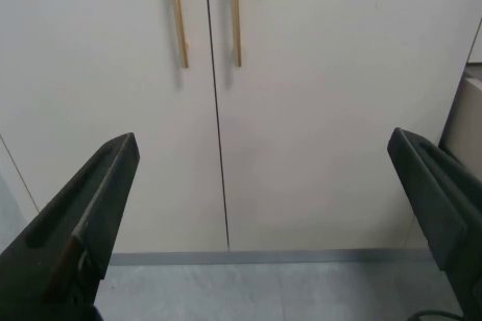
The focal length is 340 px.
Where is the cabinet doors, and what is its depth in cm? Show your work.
Location: (324, 91)
Opposite edges: (219, 107), (450, 107)
Size in the image = 450 − 219 = 231 px
Physical size ≈ 39.6 cm
Distance from the camera = focal length × physical size / size in the image = 340 × 39.6 / 231 = 58.3 cm
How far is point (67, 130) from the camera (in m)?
0.592
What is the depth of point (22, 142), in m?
0.605
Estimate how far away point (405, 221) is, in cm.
74.2
